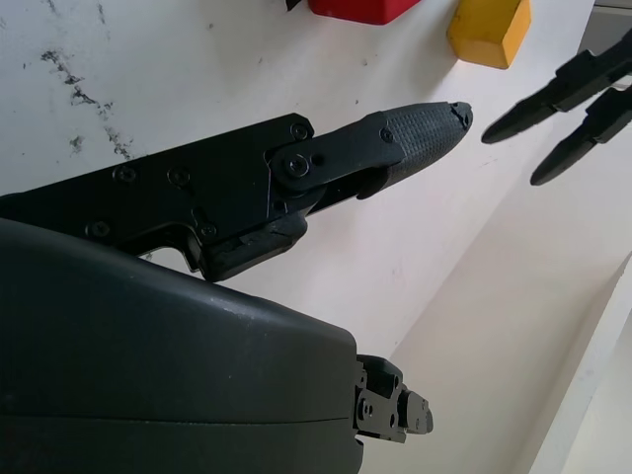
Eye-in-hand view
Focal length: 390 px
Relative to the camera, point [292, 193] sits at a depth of 3.5 inches.
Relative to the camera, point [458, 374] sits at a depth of 31.3 inches.
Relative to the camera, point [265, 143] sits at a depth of 3.5 inches.
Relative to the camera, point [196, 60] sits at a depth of 6.5 inches.
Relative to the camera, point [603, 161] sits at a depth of 38.2 inches.
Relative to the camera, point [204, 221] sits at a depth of 3.1 inches.
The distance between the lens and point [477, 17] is 11.7 inches.
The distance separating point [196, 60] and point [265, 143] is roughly 4.1 inches.
